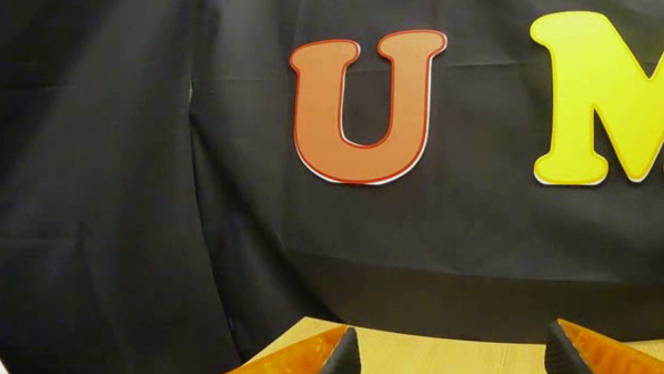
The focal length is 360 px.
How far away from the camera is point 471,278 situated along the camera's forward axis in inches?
19.17

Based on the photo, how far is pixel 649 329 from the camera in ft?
1.125

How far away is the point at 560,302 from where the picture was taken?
0.418 meters

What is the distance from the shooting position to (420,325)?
0.559m

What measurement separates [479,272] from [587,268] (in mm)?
162

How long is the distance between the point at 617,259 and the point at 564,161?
7.10 inches

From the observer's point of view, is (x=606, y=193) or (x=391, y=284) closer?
(x=606, y=193)

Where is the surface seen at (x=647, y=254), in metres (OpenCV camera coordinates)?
(0.411, 0.118, 0.331)

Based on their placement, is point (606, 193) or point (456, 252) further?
point (456, 252)

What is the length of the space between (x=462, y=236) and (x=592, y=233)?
0.187 meters

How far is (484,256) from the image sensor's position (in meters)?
0.468

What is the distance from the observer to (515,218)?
0.434 metres

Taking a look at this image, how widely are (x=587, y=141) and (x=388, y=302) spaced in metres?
0.433

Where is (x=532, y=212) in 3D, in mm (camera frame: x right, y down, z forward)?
(265, 43, 420)

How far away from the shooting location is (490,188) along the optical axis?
1.468 feet

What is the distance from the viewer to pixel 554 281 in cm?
41.6
